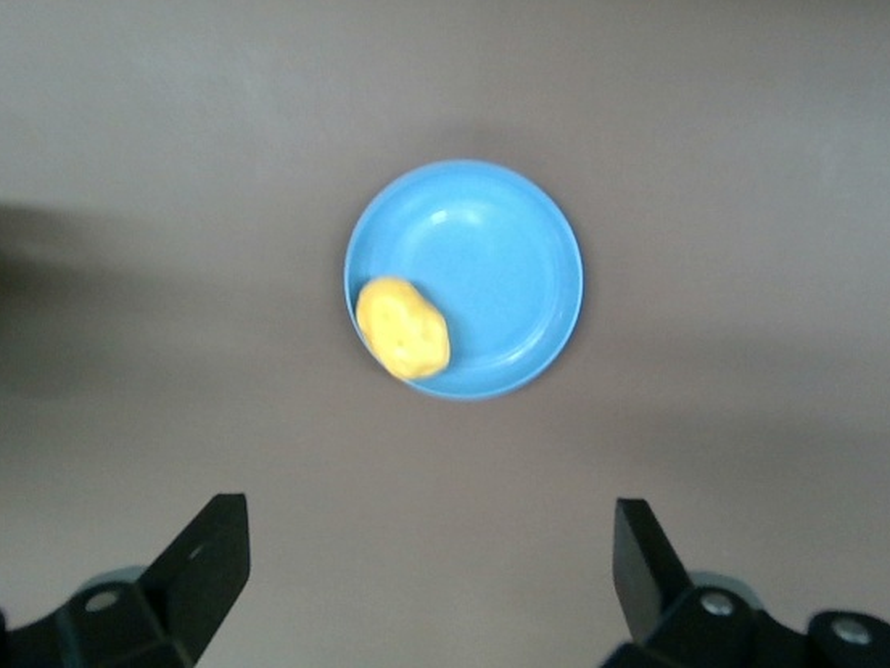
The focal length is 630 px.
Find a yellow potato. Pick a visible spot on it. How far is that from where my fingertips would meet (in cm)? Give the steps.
Where the fingertips would meet: pixel (437, 511), depth ≈ 16.4 cm
Yellow potato: pixel (401, 325), depth ≈ 49.5 cm
Ahead = object depth − fingertip depth = 49.5 − 16.4 = 33.1 cm
Right of the fingertips ≈ -5.0 cm
Down from the fingertips ≈ -2.7 cm
Distance = √(ahead² + right² + down²) = √(33.1² + (-5.0)² + (-2.7)²) = 33.6 cm
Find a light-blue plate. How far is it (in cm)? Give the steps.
Location: (465, 229)
Edge pixels: (383, 191), (550, 363)
Span in pixels = √((550 − 383)² + (363 − 191)²) = 240 px
Physical span ≈ 20.1 cm
Depth = focal length × physical span / span in pixels = 630 × 20.1 / 240 = 52.8 cm
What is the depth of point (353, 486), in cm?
57.9
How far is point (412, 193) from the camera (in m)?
0.520
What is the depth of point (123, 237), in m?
0.556
